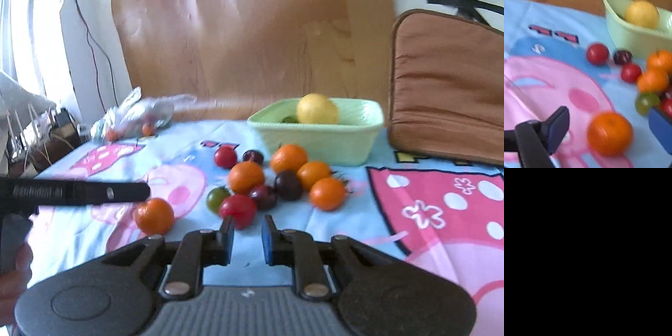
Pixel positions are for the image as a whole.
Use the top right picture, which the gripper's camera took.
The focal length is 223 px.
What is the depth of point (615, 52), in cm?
29.9
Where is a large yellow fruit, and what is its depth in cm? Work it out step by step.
Location: (642, 13)
Endpoints: (626, 9), (659, 17)
Apparent size = sqrt((659 - 626)^2 + (17 - 9)^2) = 34 px
Physical size ≈ 6.3 cm
Distance = focal length * physical size / apparent size = 223 * 6.3 / 34 = 41.3 cm
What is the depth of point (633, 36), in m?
0.31
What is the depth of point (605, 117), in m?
0.17
